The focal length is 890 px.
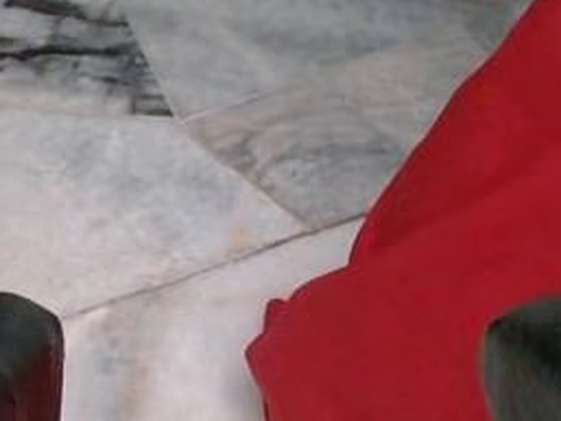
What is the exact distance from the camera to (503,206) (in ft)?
1.217

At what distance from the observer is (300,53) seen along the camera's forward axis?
0.768 metres

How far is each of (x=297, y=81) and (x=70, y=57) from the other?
0.196m

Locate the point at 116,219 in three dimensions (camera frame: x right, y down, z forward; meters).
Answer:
(-0.126, 0.007, 0.673)

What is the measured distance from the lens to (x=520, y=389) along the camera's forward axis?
0.093 meters

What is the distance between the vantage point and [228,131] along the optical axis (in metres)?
0.721

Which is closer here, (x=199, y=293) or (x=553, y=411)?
(x=553, y=411)

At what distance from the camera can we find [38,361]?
0.283 ft

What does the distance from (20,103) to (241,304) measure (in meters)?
0.264

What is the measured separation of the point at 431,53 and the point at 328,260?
22.3cm

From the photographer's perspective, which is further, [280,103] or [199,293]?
[280,103]

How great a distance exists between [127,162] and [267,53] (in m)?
0.159

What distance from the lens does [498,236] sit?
0.373 metres

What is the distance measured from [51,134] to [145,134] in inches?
3.04

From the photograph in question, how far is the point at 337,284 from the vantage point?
46.4 centimetres

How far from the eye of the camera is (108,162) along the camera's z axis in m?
0.701

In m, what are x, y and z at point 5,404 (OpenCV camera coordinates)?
(-0.023, 0.016, 0.072)

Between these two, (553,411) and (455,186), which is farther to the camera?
(455,186)

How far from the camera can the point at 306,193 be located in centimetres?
69.0

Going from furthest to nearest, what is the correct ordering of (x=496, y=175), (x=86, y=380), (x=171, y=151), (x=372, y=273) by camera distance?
(x=171, y=151) > (x=86, y=380) > (x=372, y=273) > (x=496, y=175)

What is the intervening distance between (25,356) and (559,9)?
32.6 centimetres

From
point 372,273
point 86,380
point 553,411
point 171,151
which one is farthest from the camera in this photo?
point 171,151

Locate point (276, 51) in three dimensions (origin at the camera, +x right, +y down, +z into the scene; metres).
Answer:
(-0.005, -0.135, 0.769)
